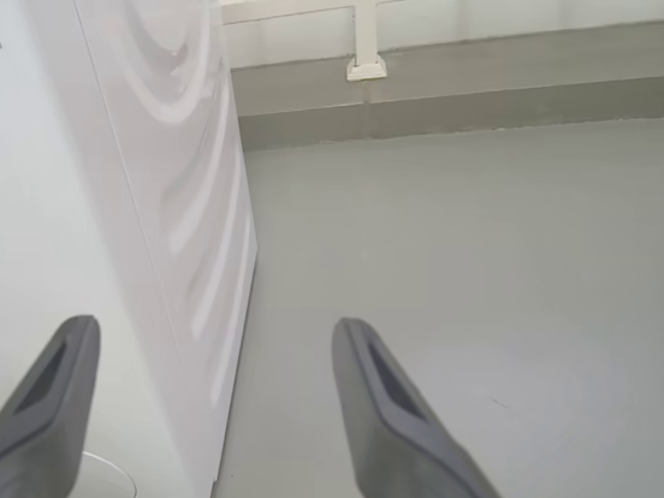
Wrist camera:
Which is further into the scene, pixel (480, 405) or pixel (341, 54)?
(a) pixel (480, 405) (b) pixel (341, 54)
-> b
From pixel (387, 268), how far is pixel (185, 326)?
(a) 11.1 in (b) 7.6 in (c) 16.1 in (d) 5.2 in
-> c
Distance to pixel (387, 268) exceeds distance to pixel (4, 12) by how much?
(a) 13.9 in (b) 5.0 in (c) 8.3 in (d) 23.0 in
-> d
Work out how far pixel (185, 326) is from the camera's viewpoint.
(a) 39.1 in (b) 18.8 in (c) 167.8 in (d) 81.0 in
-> b
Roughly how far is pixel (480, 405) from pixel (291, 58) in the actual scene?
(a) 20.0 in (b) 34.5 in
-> b
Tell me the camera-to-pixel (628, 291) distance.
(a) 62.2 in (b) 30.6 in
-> b
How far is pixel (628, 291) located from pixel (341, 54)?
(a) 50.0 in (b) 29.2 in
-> b
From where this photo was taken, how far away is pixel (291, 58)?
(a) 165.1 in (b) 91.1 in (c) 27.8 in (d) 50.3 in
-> d
